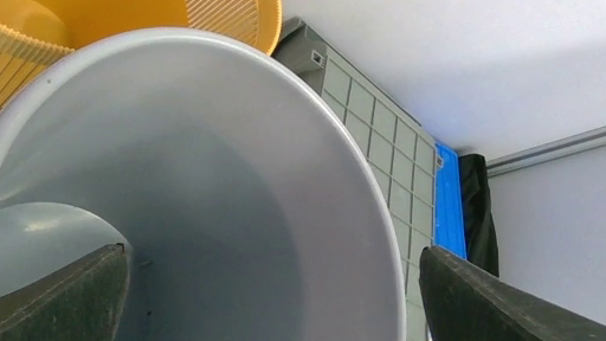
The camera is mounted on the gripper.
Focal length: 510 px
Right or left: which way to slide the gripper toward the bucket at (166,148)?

Should be left.

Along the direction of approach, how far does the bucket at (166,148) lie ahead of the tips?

I'd say 16.7cm.

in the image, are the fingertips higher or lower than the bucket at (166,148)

In the image, the fingertips appear lower than the bucket at (166,148).

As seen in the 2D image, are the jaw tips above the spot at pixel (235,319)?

Yes.

